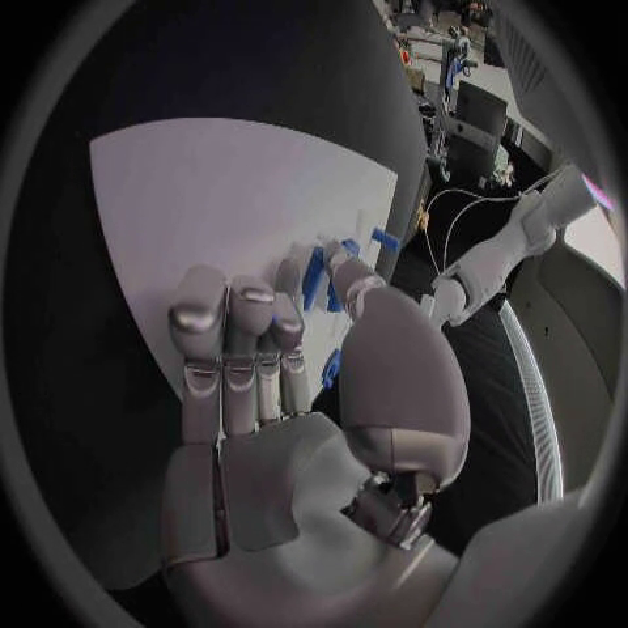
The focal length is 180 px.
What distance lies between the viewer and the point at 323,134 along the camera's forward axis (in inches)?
4.24

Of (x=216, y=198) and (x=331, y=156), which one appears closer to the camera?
(x=216, y=198)

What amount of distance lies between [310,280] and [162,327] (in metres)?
0.12

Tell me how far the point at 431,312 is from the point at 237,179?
44.2 cm

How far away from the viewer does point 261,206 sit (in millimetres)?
96

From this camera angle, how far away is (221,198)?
76 mm

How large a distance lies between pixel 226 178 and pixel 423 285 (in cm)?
219.2

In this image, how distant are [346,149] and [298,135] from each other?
6.4cm

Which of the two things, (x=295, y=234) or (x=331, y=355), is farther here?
(x=331, y=355)

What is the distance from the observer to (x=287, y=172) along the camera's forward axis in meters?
0.10

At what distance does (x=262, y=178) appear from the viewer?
8.8 cm

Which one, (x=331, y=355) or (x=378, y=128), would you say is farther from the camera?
(x=331, y=355)

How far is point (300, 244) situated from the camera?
138 millimetres

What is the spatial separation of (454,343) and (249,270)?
1.77 meters

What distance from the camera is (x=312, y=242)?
5.88 inches

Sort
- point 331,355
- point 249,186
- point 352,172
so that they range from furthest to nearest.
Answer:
point 331,355, point 352,172, point 249,186

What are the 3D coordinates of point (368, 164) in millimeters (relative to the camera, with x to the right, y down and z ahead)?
(69, -140, 171)

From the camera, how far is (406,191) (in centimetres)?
37.1

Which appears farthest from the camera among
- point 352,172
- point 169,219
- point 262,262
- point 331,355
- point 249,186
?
point 331,355

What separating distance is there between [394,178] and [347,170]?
0.597 ft

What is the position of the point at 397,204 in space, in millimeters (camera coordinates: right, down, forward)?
(199, -198, 341)

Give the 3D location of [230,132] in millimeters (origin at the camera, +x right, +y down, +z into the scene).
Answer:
(-38, -70, 63)

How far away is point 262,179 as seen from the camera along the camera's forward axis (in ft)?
0.29
